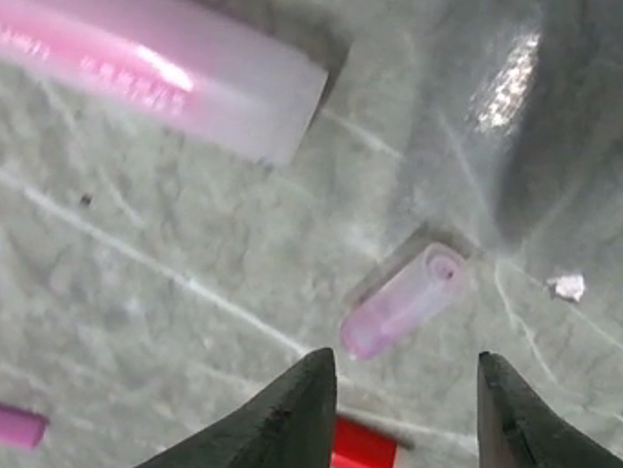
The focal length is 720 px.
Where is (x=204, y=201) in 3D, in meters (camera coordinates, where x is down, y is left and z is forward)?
(-0.007, 0.023, 0.167)

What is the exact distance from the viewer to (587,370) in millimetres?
178

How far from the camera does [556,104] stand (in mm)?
121

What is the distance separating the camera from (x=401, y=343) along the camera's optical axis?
191 millimetres

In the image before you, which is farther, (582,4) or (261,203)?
(261,203)

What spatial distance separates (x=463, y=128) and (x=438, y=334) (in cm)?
6.9

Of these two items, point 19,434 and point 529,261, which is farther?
point 19,434

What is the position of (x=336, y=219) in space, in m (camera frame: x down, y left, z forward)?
(-0.003, -0.006, 0.160)

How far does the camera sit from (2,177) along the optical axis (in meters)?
0.180

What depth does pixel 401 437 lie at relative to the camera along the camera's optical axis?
0.233 metres

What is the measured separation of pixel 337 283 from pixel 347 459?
0.078 meters

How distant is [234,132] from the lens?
12.8cm

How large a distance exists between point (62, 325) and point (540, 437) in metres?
0.173

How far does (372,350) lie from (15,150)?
0.092 m

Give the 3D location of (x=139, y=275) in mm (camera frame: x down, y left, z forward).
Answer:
(11, 44, 197)

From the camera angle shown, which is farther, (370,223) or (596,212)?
(370,223)

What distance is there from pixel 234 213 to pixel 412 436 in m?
0.107

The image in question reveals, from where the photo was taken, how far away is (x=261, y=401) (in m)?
0.115

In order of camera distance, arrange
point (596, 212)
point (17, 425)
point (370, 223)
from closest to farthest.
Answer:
point (596, 212) → point (370, 223) → point (17, 425)

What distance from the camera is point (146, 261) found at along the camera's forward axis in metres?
0.191

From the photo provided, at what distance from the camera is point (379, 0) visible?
11.7 cm

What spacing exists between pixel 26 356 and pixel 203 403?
2.35 inches

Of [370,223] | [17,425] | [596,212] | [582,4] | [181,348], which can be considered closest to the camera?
[582,4]
